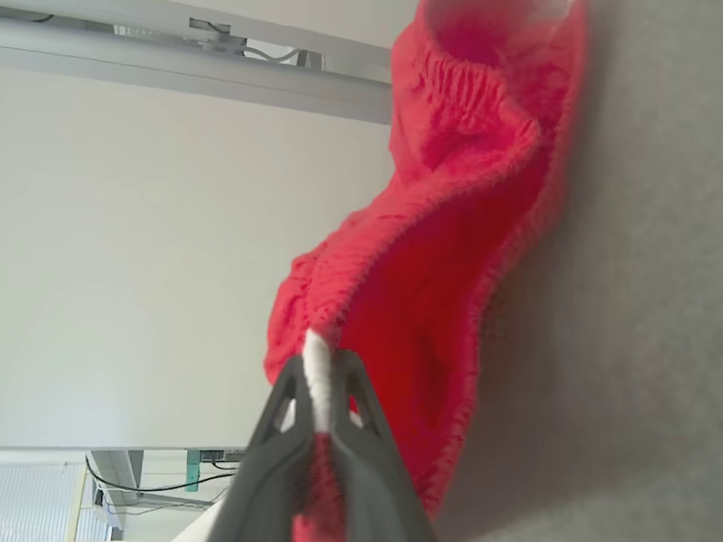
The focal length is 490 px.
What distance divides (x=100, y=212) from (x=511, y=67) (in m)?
0.55

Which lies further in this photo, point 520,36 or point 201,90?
point 201,90

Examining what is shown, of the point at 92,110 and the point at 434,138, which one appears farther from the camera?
the point at 92,110

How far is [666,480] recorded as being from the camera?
0.10 metres

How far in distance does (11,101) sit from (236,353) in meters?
0.48

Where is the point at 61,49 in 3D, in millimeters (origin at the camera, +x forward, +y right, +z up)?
(445, -276, 204)

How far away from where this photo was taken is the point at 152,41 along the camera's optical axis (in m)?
0.45

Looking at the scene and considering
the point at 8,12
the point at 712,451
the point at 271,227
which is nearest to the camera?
the point at 712,451

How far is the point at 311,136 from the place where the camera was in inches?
21.34

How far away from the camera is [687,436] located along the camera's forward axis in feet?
0.31

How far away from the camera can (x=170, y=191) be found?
0.57 metres

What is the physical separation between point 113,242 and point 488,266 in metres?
0.58

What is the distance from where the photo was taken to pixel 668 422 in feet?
0.32

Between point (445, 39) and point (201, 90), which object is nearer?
point (445, 39)

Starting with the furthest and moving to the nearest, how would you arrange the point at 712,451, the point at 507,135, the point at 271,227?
the point at 271,227
the point at 507,135
the point at 712,451

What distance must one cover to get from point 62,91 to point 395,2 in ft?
1.07

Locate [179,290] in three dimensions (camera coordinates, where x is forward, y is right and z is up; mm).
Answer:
(686, -263, -27)

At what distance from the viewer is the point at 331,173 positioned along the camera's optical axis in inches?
22.70

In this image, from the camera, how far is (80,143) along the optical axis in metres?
0.51

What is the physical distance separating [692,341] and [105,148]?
559 mm

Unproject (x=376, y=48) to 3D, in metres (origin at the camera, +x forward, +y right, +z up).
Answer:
(0.485, 0.012, 0.208)

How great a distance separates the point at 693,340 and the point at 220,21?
18.20 inches

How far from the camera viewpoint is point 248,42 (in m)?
0.46
